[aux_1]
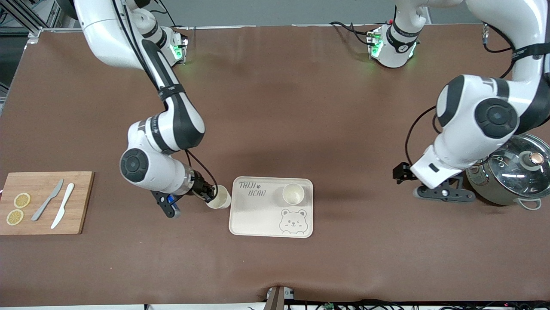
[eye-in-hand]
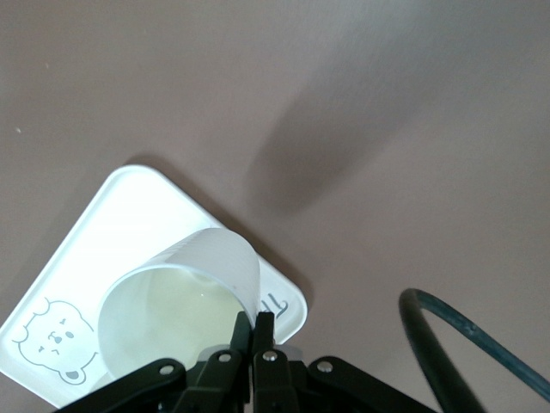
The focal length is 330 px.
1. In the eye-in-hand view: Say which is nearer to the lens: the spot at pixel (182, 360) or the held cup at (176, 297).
the spot at pixel (182, 360)
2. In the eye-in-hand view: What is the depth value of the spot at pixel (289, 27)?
245 mm
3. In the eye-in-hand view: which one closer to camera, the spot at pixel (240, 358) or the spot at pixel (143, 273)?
the spot at pixel (240, 358)
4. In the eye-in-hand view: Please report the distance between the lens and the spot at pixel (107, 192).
292 mm
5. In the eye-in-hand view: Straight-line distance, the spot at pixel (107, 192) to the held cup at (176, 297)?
138 mm
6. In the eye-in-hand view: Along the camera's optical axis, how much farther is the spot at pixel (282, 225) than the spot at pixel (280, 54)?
45 mm
